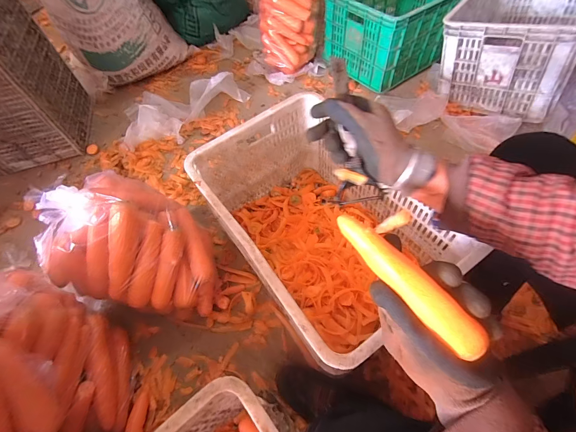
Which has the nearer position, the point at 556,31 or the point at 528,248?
the point at 528,248

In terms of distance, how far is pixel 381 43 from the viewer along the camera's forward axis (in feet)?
3.211

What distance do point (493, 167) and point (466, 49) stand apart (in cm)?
78.2

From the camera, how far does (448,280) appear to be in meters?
0.251

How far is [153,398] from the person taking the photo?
0.634 meters

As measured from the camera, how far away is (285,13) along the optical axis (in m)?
1.054

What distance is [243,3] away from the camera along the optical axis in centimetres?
139.3

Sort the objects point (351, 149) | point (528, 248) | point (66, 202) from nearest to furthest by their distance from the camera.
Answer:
1. point (528, 248)
2. point (351, 149)
3. point (66, 202)

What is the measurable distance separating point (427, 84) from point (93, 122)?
4.168ft

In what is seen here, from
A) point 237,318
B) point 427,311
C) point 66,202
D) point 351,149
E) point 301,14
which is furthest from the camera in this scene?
point 301,14

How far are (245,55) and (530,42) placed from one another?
1.042 meters

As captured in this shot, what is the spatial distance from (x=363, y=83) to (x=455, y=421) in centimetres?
112.7

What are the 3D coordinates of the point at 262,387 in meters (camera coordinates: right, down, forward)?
(-0.055, 0.363, 0.629)

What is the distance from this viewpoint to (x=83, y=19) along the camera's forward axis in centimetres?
101.0

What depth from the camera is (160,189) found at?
940 millimetres

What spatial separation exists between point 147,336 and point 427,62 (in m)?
1.334

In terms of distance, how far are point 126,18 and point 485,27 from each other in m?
1.174

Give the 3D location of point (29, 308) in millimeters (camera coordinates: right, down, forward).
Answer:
(-418, 150, 480)

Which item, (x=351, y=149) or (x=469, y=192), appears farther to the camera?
(x=351, y=149)

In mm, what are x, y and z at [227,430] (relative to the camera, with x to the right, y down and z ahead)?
(-117, 416, 575)

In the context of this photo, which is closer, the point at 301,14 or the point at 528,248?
the point at 528,248

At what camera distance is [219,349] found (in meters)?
0.694

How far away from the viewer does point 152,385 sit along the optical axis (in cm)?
64.9
